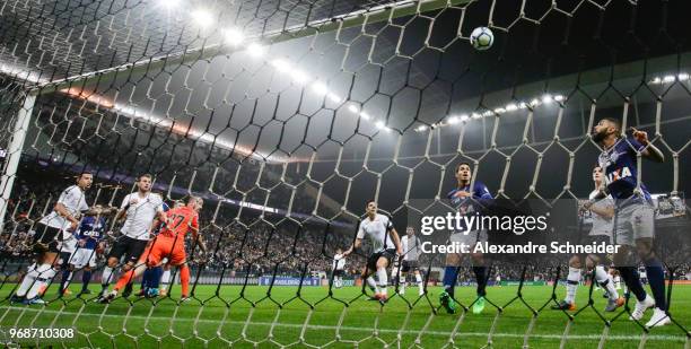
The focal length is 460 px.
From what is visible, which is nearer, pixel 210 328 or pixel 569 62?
pixel 210 328

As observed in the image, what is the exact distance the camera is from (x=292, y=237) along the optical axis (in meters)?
26.4

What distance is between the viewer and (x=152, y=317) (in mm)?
4664

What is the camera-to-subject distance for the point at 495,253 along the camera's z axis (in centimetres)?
1938

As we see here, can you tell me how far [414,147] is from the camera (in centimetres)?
2816

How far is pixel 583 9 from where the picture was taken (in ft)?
43.7

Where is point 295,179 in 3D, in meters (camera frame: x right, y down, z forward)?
(-3.26, 0.29, 30.06)

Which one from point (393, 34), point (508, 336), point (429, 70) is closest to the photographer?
point (508, 336)

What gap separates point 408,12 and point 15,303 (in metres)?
5.71

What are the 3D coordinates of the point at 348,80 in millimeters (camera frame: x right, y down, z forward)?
(103, -3433, 16953)

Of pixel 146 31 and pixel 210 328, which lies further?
pixel 146 31

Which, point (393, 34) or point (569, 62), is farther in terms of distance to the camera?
point (569, 62)

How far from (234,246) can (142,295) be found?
14.1 m

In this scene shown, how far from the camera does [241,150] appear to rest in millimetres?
27547

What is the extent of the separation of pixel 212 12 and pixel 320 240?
804 inches

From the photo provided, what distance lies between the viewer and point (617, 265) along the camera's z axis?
3.78 m

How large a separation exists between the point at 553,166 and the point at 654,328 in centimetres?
1952

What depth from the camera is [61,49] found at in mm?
6562

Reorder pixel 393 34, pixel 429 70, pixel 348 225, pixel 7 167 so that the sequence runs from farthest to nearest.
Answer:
pixel 348 225
pixel 429 70
pixel 393 34
pixel 7 167

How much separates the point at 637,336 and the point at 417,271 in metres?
11.1

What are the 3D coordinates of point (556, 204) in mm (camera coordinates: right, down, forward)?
(9727, 1408, 21375)

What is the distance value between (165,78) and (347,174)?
1560 centimetres

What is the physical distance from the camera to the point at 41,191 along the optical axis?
15.3m
